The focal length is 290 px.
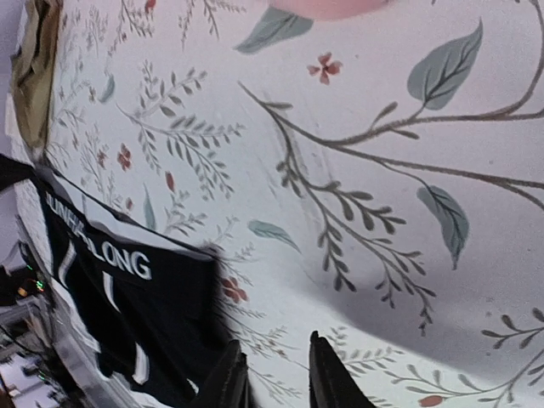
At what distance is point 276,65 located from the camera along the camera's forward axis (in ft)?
0.315

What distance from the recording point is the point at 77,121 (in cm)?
19.7

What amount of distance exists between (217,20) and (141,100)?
65 mm

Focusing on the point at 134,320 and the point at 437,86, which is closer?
the point at 437,86

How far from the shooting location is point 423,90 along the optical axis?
0.073 m

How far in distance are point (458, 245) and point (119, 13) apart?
8.62 inches

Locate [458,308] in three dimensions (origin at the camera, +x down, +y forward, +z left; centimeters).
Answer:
(3.5, 7.8, -6.1)

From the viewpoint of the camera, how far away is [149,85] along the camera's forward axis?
0.447 feet

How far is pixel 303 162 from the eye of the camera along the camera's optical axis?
0.099 meters

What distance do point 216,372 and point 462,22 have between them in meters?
0.125

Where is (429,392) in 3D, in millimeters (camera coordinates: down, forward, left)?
(76, 88, -63)

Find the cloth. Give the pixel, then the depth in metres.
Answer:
[276, 377], 0.131 metres

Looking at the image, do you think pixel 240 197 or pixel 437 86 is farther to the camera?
pixel 240 197

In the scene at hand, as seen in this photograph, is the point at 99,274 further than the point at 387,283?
Yes

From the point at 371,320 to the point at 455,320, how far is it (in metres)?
0.031

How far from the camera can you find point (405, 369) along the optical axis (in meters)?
0.092

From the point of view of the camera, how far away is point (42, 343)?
0.962 metres

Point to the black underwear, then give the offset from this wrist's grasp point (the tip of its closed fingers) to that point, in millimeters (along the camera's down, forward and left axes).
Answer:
(128, 297), offset (19, 96, 109)

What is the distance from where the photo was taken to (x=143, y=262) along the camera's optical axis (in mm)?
164
